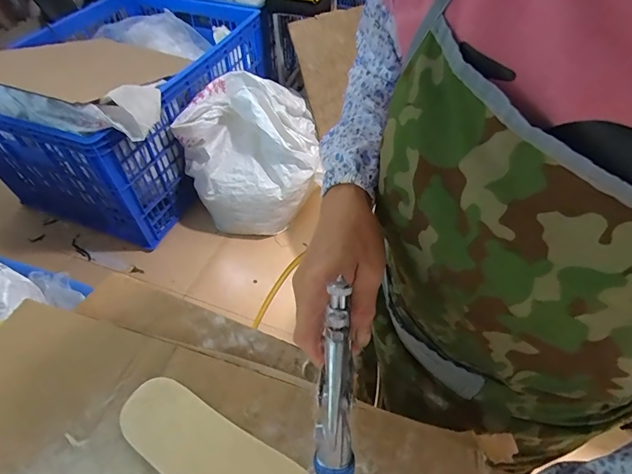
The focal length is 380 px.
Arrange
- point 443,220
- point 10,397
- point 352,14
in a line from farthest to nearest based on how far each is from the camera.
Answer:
point 352,14 > point 10,397 > point 443,220

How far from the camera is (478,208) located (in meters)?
0.22

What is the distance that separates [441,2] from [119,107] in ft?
3.55

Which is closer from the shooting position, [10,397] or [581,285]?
[581,285]

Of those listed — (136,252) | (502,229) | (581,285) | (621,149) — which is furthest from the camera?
(136,252)

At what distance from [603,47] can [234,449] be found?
39.3 centimetres

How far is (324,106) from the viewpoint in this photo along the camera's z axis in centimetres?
155.7

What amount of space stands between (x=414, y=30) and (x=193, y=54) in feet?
5.97

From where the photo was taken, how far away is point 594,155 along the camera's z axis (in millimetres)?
162

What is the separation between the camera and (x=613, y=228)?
0.17 metres

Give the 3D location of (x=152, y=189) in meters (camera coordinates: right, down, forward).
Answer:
(-0.585, -0.170, 1.355)

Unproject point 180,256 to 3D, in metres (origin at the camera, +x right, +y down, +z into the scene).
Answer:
(-0.514, 0.073, 1.442)

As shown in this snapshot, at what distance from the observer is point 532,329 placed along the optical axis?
8.58 inches

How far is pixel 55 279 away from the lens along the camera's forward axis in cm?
73.6

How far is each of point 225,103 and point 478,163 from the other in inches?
51.12

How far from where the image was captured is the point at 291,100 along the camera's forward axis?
4.707 ft

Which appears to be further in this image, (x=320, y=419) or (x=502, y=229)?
(x=320, y=419)

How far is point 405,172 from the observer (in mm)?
263

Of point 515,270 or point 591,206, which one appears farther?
point 515,270

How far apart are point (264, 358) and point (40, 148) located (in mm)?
1115

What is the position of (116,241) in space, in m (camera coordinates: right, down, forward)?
(-0.767, 0.018, 1.459)

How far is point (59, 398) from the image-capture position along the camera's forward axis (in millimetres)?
382

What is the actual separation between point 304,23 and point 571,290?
1.52 m
